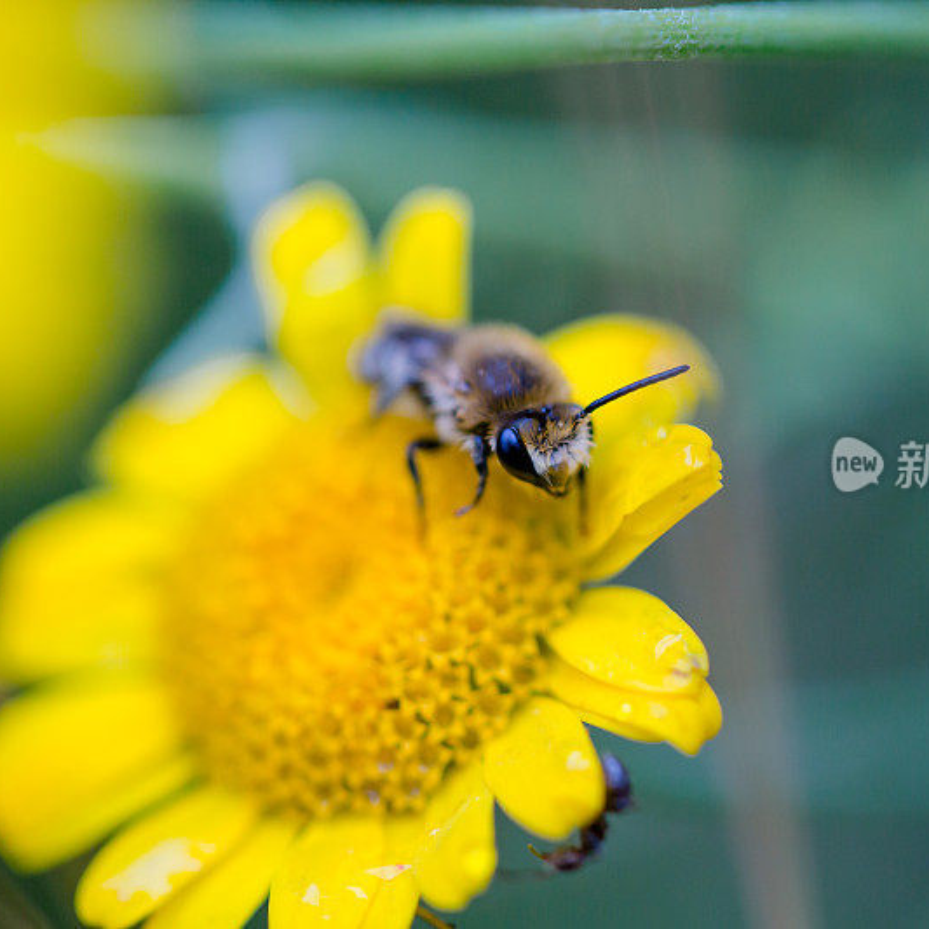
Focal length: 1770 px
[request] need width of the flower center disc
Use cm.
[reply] 1.3
